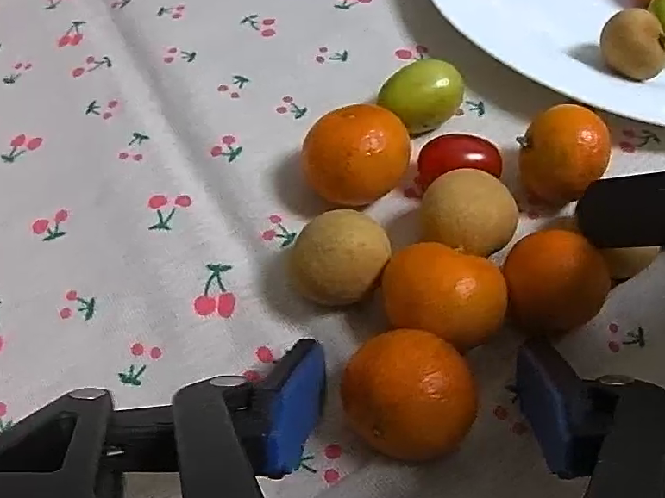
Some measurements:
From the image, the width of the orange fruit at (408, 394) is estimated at 3 centimeters.
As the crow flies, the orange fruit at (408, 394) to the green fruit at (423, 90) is 11 centimeters.
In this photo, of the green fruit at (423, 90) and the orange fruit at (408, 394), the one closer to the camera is the orange fruit.
